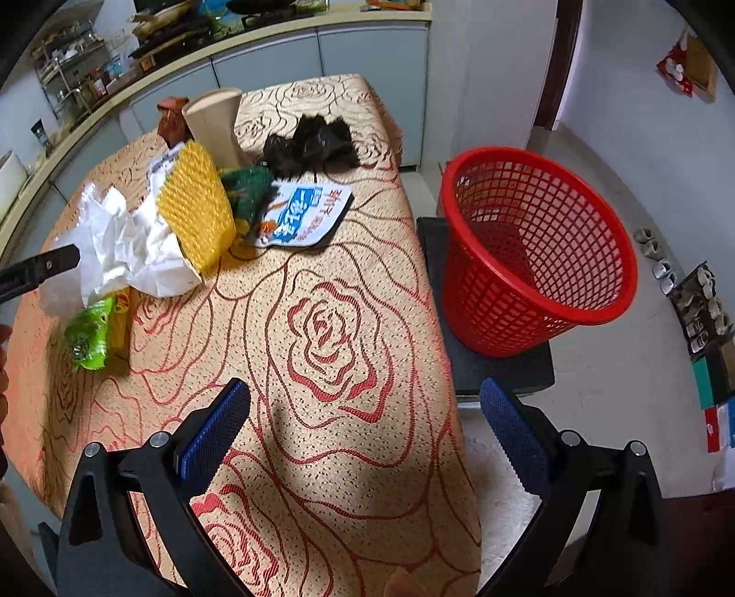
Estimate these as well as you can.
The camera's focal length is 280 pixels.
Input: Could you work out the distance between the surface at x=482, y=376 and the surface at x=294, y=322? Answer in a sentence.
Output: They're about 25.6 centimetres apart.
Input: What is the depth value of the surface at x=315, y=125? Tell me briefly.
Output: About 18.5 centimetres from the camera.
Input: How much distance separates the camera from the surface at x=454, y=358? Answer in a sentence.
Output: The camera is 32.7 centimetres from the surface at x=454, y=358.
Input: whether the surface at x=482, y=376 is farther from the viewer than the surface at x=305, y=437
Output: Yes
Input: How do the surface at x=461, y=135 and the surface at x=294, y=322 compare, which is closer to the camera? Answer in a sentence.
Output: The surface at x=294, y=322 is nearer.
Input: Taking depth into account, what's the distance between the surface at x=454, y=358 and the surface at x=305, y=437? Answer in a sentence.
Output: I'd say 24.3 centimetres.
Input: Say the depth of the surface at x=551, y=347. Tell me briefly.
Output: About 79.7 centimetres from the camera.
